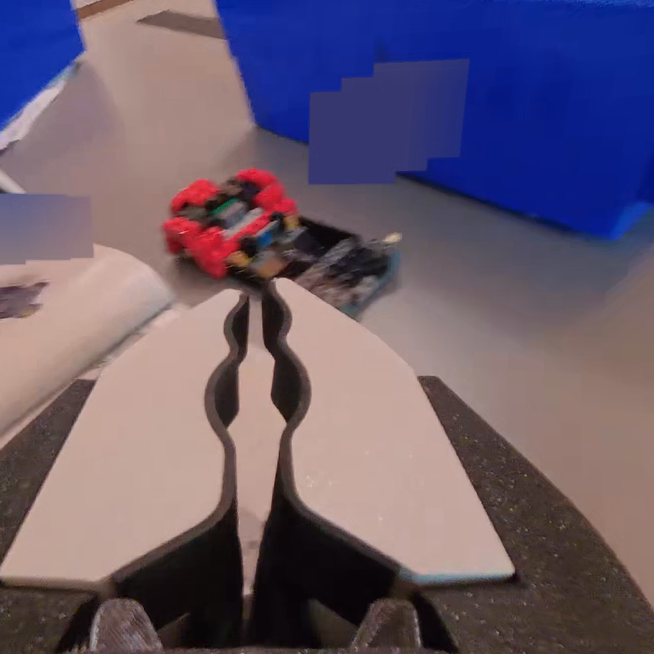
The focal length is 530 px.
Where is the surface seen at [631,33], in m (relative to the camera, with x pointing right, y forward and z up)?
(0.102, 0.200, 0.102)

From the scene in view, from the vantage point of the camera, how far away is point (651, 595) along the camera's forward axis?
0.16 m

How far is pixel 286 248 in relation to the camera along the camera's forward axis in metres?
0.28

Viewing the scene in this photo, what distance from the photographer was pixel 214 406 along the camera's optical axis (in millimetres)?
88

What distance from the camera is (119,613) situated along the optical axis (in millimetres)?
56

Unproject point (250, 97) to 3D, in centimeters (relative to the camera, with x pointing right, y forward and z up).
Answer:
(-6.1, 37.8, 16.7)

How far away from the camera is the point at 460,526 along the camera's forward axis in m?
0.07

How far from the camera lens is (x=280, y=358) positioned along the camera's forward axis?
4.06 inches

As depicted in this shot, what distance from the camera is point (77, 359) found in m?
0.23

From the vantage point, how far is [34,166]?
0.39 meters

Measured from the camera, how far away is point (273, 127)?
1.258ft
